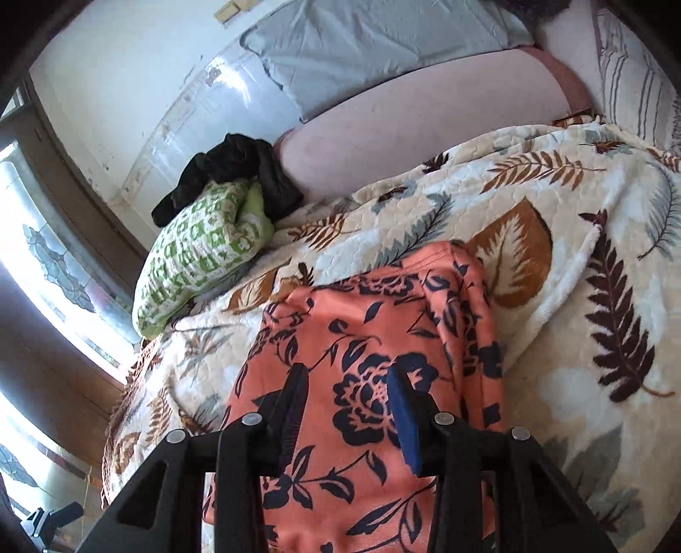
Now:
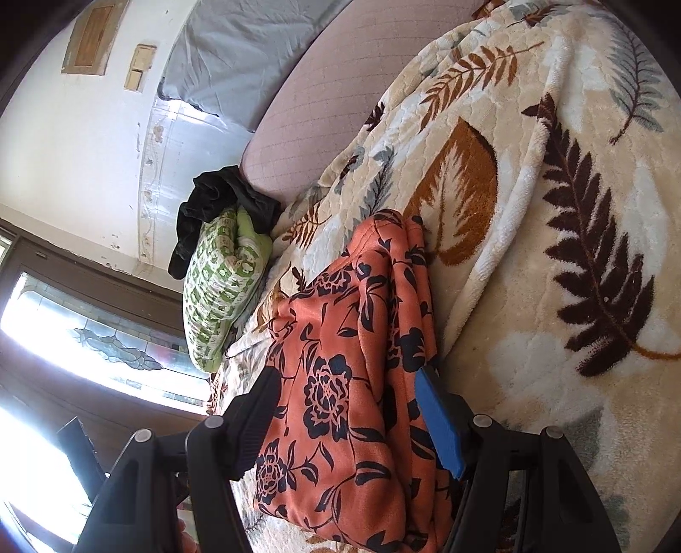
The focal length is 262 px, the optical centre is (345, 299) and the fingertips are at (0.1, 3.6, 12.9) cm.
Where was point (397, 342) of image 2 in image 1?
[474, 352]
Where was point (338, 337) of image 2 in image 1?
[410, 336]
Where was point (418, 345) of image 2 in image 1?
[497, 358]
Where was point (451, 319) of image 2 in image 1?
[511, 348]
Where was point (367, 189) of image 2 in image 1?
[418, 219]
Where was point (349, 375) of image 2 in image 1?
[432, 375]
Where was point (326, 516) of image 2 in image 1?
[377, 538]
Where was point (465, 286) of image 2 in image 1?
[527, 323]
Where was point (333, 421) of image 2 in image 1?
[391, 428]
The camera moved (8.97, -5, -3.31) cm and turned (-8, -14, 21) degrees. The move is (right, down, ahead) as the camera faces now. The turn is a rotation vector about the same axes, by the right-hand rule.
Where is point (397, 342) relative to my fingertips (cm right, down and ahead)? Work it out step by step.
Match in image 1: (474, 352)
Lens distortion: too large to triangulate
Depth: about 16.3 cm
Right of the camera = (x - centre x) * depth / focal length = (397 - 345) * 16.3 / 262 = 3.2 cm
Down from the camera = (y - centre y) * depth / focal length = (342 - 299) * 16.3 / 262 = 2.7 cm
From the fingertips = (right, down, depth) - fingertips = (3.2, 2.7, 16.3) - (0.1, 3.6, 12.9) = (3.1, -0.9, 3.4) cm
Between the fingers? no
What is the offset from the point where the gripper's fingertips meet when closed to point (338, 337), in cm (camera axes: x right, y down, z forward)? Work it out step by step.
Match in image 1: (410, 336)
Lens distortion: small
Without the rotation = (410, 336) rotated by (8, 14, -21) degrees = (485, 261)
Disparity in x = 485 - 338 = 147 px
Pixels from centre = 485 - 345 = 140 px
Depth = (focal length * move right - pixels from centre * move ahead) / disparity = (262 * 8.97 - 140 * (-3.31)) / 147 = (2350.14 - (-463.4)) / 147 = 2813.54 / 147 = 19.1 cm
Right of the camera = (x - centre x) * depth / focal length = (338 - 345) * 19.1 / 262 = -0.5 cm
Down from the camera = (y - centre y) * depth / focal length = (337 - 299) * 19.1 / 262 = 2.8 cm
From the fingertips = (right, down, depth) - fingertips = (-0.5, 2.8, 19.1) - (0.1, 3.6, 12.9) = (-0.6, -0.8, 6.2) cm
Between the fingers? no
